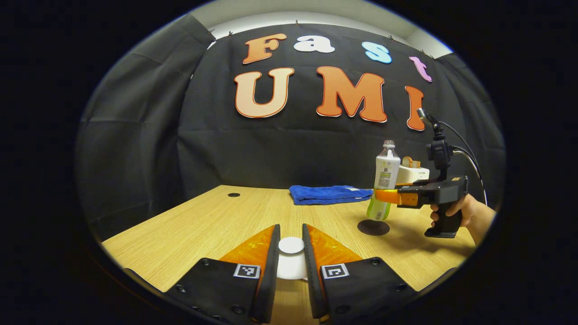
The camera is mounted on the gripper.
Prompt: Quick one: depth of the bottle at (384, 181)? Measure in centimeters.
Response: 26.1 cm

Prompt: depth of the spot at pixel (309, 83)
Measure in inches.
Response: 23.8 in

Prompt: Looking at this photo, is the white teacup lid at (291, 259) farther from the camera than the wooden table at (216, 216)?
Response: No

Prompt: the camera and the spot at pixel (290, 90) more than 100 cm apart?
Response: No

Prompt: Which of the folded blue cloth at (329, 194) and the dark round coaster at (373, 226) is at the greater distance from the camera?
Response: The folded blue cloth

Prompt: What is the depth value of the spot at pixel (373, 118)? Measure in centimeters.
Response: 60.7 cm

